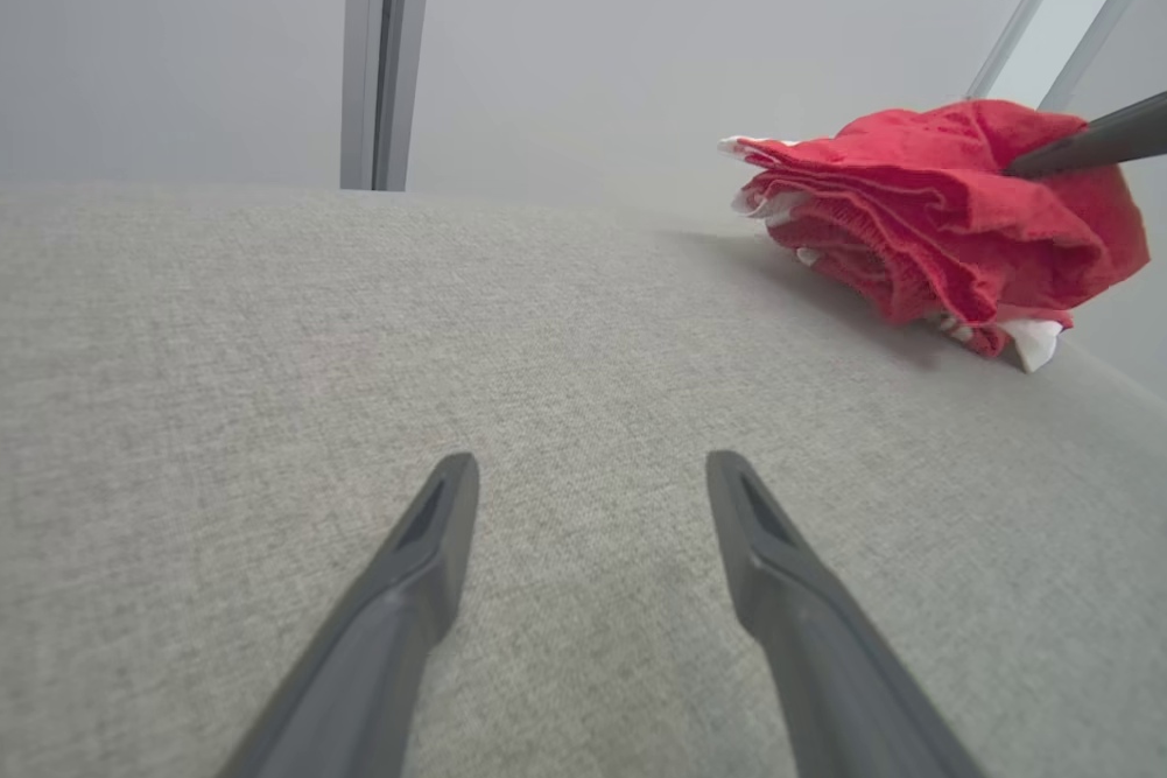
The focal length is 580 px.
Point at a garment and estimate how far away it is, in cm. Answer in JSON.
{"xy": [933, 215], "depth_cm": 25.3}
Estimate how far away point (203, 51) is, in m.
0.41
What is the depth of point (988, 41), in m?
0.92
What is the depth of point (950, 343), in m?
0.31
